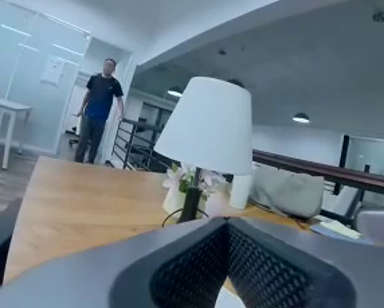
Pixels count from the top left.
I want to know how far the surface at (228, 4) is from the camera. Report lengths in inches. 68.5 in
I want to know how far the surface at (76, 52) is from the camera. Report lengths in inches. 132.1 in
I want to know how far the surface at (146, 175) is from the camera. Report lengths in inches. 39.5 in
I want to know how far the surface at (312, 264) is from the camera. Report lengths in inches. 2.3 in
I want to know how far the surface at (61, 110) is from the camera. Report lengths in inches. 139.3 in
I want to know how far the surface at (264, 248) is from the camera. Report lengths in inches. 3.0 in
